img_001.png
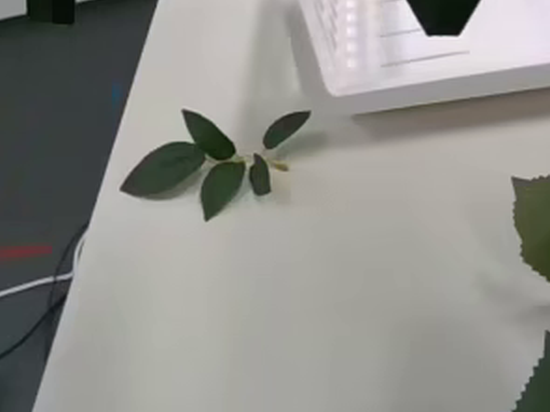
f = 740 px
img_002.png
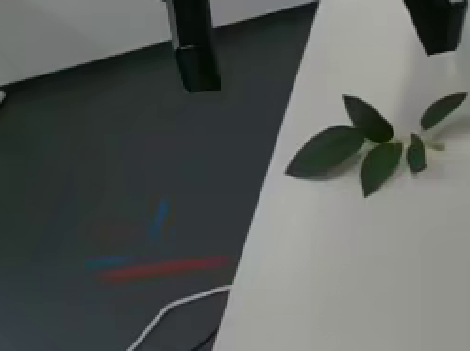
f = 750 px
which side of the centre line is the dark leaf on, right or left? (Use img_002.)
right
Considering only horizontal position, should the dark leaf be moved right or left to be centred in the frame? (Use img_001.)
right
